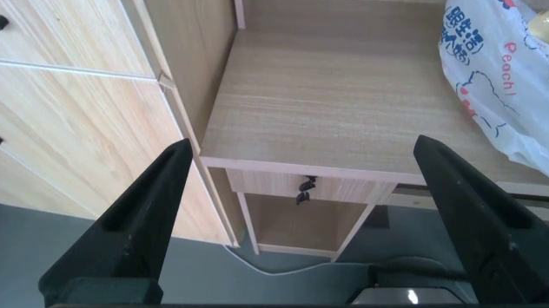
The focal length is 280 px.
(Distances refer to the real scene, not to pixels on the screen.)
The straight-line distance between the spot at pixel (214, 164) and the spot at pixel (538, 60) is 0.424 m.
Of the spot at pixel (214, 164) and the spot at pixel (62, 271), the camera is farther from the spot at pixel (214, 164).
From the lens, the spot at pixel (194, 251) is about 1.014 m away.
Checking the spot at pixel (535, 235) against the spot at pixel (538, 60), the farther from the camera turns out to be the spot at pixel (538, 60).
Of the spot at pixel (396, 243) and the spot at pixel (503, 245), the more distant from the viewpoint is the spot at pixel (396, 243).
